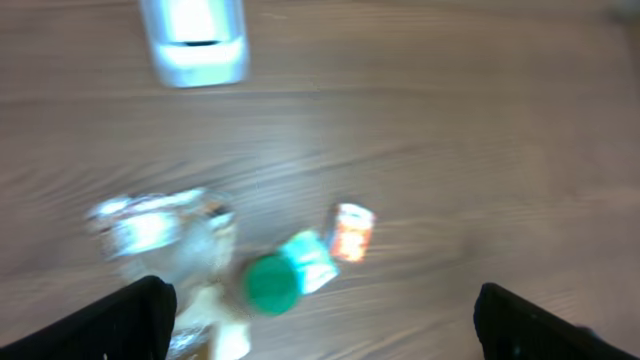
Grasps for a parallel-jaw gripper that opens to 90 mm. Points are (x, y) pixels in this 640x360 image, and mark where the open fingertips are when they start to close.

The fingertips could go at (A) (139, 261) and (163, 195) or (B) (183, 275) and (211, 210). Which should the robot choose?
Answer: A

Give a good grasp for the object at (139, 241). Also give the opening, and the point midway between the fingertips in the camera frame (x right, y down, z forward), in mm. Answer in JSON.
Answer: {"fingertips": [[149, 261], [170, 195]], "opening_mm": 84, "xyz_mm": [-201, 58, 402]}

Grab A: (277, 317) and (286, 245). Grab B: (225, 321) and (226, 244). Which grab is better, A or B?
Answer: A

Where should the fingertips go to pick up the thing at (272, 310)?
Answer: [[243, 308], [297, 253]]

